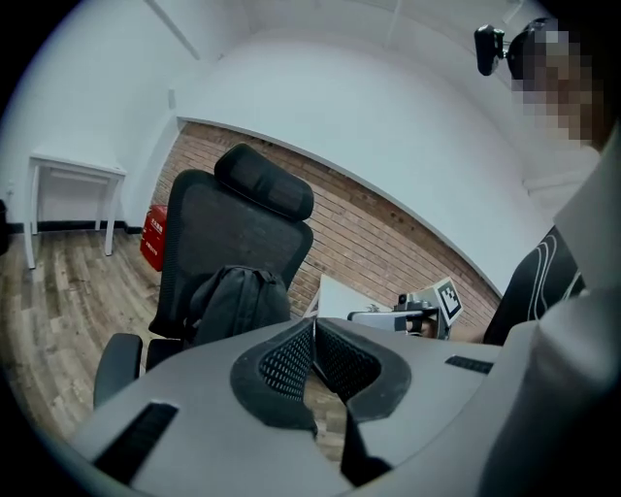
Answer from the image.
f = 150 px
**Question:** Give an estimate of the distance between the backpack @ [239, 301] and the surface at [366, 285]. Give it in millimeters. Return JSON.
**Answer:** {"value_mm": 917}

**Question:** Say the depth of the chair @ [224, 228]. Give it in millimeters. Return JSON.
**Answer:** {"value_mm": 411}

**Question:** which one closer to camera, the backpack @ [239, 301] or the surface at [263, 203]? Return JSON.
**Answer:** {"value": "backpack @ [239, 301]"}

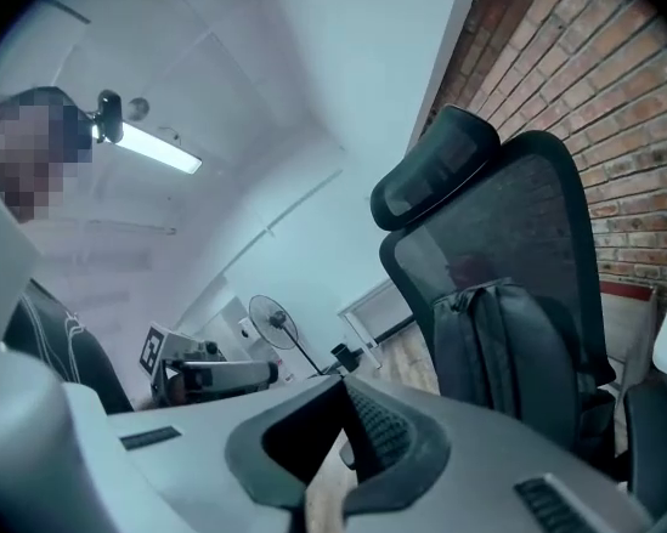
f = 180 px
**Question:** Give an estimate of the distance between the backpack @ [506, 342] and the surface at [310, 227]. Give it in millimeters. Return JSON.
**Answer:** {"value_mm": 2295}

**Question:** Say the depth of the surface at [493, 216]. Give it in millimeters. Return JSON.
**Answer:** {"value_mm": 279}

**Question:** which one closer to camera, the backpack @ [506, 342] or the surface at [222, 203]? Return JSON.
**Answer:** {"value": "backpack @ [506, 342]"}

